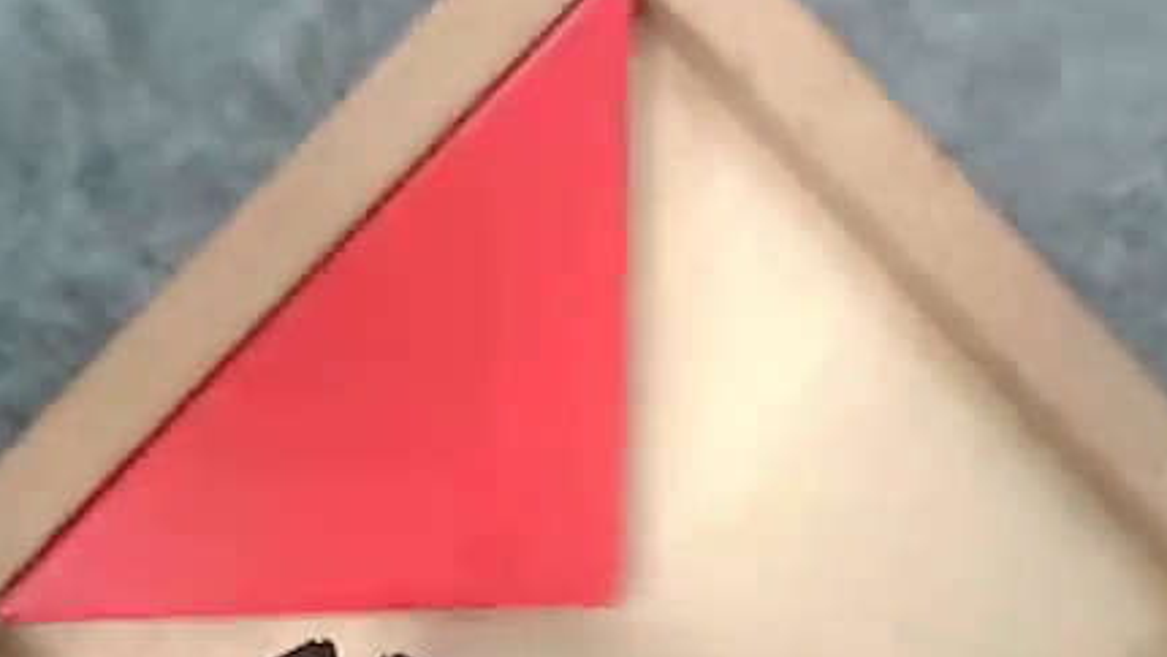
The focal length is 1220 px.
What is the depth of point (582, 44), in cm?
13.2
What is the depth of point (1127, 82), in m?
0.14
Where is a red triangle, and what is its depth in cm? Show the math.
Location: (413, 424)
Opposite edges: (301, 282), (614, 587)
Span in pixels = sqrt((614 - 301)^2 + (587 - 282)^2) = 437 px
True span ≈ 4.9 cm
Depth = focal length * true span / span in pixels = 1220 * 4.9 / 437 = 13.7 cm
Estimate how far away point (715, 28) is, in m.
0.13
